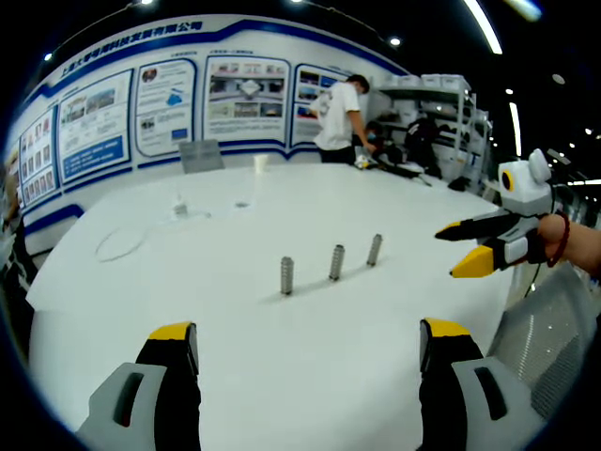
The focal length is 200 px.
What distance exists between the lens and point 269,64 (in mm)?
1633

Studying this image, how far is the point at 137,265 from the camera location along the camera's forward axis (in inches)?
10.42

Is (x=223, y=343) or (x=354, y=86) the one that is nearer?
(x=223, y=343)

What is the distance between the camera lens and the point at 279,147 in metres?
2.228

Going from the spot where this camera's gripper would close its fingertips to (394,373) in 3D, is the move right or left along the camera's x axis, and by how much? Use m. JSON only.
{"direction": "right", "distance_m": 0.091}

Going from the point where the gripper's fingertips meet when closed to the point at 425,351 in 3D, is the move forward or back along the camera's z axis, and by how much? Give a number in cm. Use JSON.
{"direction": "back", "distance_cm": 4.6}

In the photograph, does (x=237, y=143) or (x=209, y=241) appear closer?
(x=209, y=241)

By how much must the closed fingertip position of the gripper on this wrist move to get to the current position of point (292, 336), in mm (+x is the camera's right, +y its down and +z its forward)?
(-18, 61, 85)

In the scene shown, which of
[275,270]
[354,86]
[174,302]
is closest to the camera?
[174,302]

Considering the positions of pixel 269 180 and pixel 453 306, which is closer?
pixel 453 306

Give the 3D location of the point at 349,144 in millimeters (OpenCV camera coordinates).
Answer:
(400, -769, 1636)

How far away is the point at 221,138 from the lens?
185.0 cm

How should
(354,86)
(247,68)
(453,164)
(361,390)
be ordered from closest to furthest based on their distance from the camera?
(361,390) < (354,86) < (247,68) < (453,164)

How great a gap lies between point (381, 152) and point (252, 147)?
141.7 cm

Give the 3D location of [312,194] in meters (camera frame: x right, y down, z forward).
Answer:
(0.024, -0.121, 0.658)

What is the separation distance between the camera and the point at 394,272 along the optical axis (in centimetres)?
30.9

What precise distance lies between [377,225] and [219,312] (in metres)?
0.400

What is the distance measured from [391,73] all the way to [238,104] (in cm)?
256.8

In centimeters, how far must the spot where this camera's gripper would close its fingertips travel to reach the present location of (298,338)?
10.5

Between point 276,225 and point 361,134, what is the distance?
4.413ft

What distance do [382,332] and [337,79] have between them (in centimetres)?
284.1

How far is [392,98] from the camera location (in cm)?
247.0

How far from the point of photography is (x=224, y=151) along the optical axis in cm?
194.3

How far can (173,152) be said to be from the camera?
1652 mm

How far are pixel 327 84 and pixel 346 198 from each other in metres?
2.260

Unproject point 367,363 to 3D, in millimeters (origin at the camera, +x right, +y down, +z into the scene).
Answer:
(66, 141, 170)

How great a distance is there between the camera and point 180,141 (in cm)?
163.7
